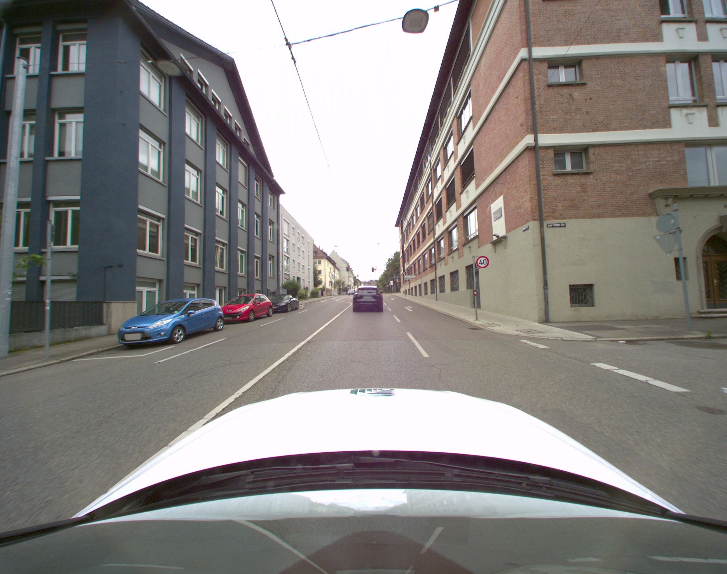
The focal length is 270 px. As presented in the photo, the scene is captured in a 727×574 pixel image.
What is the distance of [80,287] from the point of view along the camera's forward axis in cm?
1088

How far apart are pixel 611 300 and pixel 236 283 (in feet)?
72.0

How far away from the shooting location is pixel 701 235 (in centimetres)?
1069

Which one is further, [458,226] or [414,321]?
[458,226]

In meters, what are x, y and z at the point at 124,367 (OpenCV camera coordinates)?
(-5.49, 1.82, 6.10)

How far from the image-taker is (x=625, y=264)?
35.1ft

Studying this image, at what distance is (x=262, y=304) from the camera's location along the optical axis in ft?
52.4

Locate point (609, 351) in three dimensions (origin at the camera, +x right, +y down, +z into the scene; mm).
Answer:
(5421, 1470, 6134)

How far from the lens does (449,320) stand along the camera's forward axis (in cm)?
1326

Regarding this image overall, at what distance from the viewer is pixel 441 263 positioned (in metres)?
25.4

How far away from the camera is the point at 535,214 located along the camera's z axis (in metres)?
10.9

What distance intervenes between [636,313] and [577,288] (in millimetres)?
2332

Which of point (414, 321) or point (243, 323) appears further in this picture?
point (243, 323)

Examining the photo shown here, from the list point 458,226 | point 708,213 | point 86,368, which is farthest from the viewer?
point 458,226

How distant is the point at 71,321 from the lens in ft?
31.4

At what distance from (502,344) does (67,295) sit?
16368 millimetres

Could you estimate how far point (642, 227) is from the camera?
10.8 m

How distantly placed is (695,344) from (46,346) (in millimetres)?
18416

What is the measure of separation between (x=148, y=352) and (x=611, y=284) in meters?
16.2

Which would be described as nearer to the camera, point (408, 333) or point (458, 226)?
point (408, 333)

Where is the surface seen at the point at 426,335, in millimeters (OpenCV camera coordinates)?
(1831, 1565, 8574)

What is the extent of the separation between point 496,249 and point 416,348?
32.3ft

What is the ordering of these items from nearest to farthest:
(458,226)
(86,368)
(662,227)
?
(86,368) < (662,227) < (458,226)
